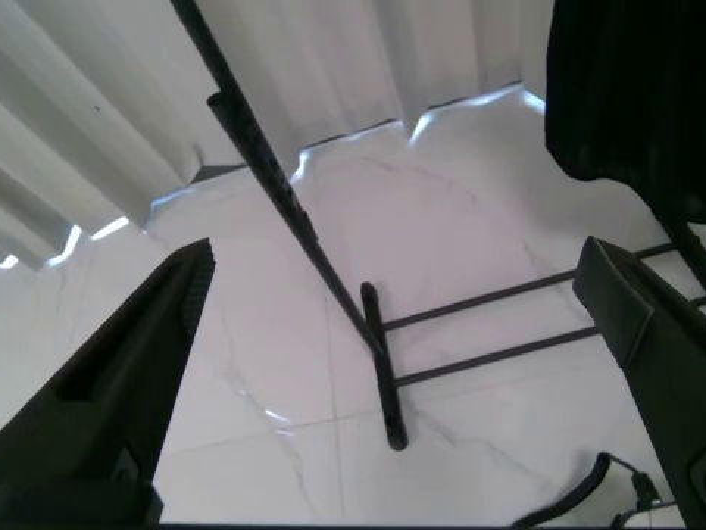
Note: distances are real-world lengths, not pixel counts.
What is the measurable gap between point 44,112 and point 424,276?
1132 millimetres

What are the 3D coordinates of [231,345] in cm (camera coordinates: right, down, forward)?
(-31.8, 21.2, 126.3)

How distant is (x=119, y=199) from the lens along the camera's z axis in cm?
154.8

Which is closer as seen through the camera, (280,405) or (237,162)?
(280,405)

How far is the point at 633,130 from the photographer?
68.1 cm

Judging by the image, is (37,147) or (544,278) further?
(37,147)

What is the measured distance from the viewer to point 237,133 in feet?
1.797

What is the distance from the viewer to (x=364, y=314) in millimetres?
1191

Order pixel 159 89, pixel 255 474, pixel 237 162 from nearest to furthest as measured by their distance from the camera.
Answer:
pixel 255 474 → pixel 159 89 → pixel 237 162

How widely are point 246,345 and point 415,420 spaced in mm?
486

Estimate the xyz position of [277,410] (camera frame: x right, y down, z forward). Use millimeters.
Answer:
(-176, 341, 1124)

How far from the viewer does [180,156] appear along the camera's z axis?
1.587 metres

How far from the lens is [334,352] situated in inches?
45.80

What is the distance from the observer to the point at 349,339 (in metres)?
1.173

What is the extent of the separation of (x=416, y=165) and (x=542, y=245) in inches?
17.75

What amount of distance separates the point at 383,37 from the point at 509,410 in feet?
3.201

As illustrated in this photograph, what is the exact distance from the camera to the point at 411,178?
1.405m

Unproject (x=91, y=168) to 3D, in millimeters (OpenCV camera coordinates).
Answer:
(-794, -293, 1456)

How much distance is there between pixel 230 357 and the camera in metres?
1.245

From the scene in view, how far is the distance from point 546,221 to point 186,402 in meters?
1.015

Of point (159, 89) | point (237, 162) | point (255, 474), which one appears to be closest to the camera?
point (255, 474)

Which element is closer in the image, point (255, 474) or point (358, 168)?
point (255, 474)

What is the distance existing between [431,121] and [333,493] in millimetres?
1104
